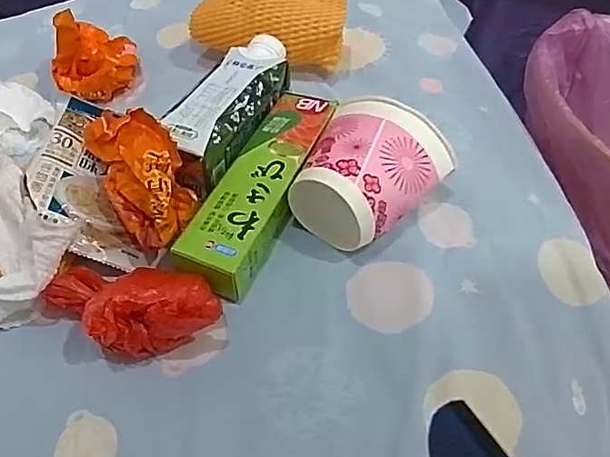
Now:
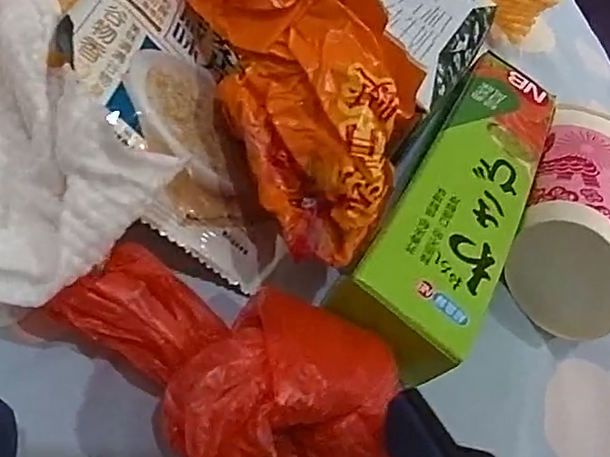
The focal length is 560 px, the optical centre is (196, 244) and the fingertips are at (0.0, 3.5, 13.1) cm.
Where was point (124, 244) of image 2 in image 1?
[73, 266]
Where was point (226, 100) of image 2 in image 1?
[105, 188]
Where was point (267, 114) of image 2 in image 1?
[117, 189]
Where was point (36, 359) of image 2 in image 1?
[51, 329]
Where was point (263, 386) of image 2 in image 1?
[113, 299]
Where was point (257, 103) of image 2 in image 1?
[113, 185]
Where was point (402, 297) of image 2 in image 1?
[196, 251]
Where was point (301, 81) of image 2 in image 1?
[127, 168]
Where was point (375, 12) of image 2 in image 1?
[152, 124]
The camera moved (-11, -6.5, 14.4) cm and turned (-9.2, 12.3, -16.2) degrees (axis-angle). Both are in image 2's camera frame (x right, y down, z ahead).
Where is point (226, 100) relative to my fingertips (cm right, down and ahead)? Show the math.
Match in image 1: (105, 188)
Lens distortion: small
Without the rotation = (105, 188) rotated by (9.2, -12.3, 16.2) degrees = (6, 46)
Parallax in x = 6 - 226 = -220 px
Pixels from centre = 6 - 196 = -190 px
Depth = (focal length * move right - pixels from centre * move ahead) / parallax = (560 * (-11) - (-190) * 14.4) / (-220) = (-6160 - (-2736)) / (-220) = -3424 / (-220) = 15.6 cm
Right of the camera = (x - centre x) * depth / focal length = (226 - 196) * 15.6 / 560 = 0.8 cm
Down from the camera = (y - centre y) * depth / focal length = (100 - 244) * 15.6 / 560 = -4.0 cm
From the fingertips = (right, down, depth) - fingertips = (0.8, -4.0, 15.6) - (0.0, 3.5, 13.1) = (0.8, -7.5, 2.5) cm
Between the fingers? no
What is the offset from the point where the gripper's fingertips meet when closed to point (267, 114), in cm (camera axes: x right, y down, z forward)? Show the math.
Match in image 1: (117, 189)
Lens distortion: small
Without the rotation = (117, 189) rotated by (9.2, -12.3, 16.2) degrees = (19, 51)
Parallax in x = 19 - 267 = -248 px
Pixels from centre = 19 - 196 = -177 px
Depth = (focal length * move right - pixels from centre * move ahead) / parallax = (560 * (-11) - (-177) * 14.4) / (-248) = (-6160 - (-2548.8)) / (-248) = -3611.2 / (-248) = 14.6 cm
Right of the camera = (x - centre x) * depth / focal length = (267 - 196) * 14.6 / 560 = 1.9 cm
Down from the camera = (y - centre y) * depth / focal length = (114 - 244) * 14.6 / 560 = -3.4 cm
From the fingertips = (right, down, depth) - fingertips = (1.9, -3.4, 14.6) - (0.0, 3.5, 13.1) = (1.9, -6.9, 1.5) cm
Between the fingers? no
